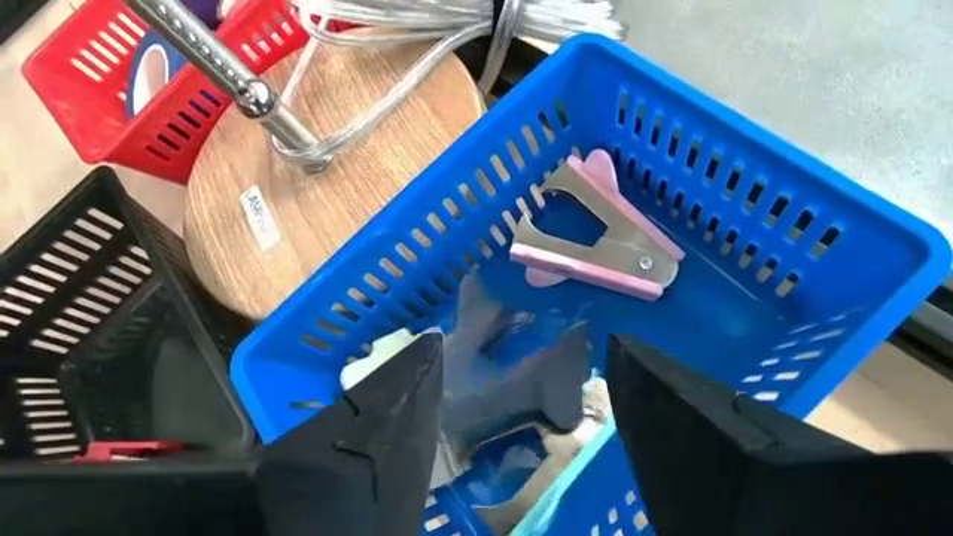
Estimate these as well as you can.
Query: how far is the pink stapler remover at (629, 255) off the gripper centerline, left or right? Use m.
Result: right by 0.037 m
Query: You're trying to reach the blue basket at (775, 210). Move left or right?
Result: right
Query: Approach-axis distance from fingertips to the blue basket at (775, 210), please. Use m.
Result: 0.033 m
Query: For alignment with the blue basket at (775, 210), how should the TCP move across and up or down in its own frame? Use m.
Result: right by 0.069 m, then up by 0.024 m
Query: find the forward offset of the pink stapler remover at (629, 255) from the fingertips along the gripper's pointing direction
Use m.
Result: 0.057 m
